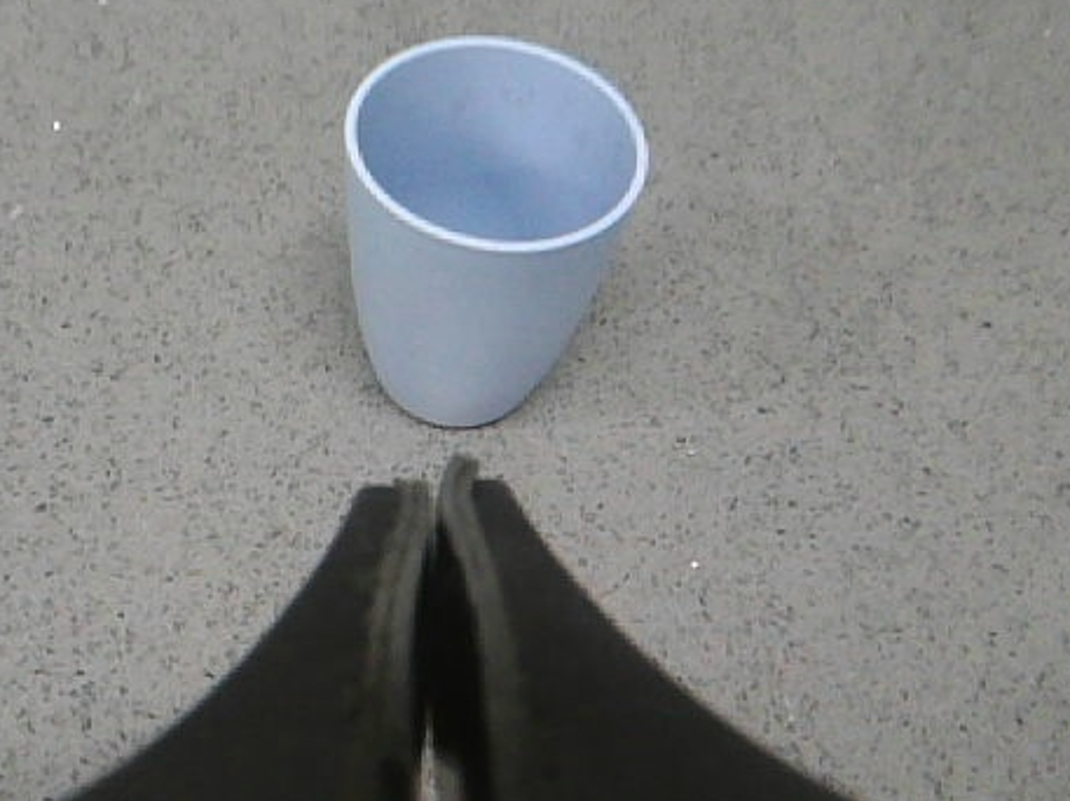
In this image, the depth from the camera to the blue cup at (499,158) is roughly 35 centimetres.
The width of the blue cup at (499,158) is 7 centimetres.
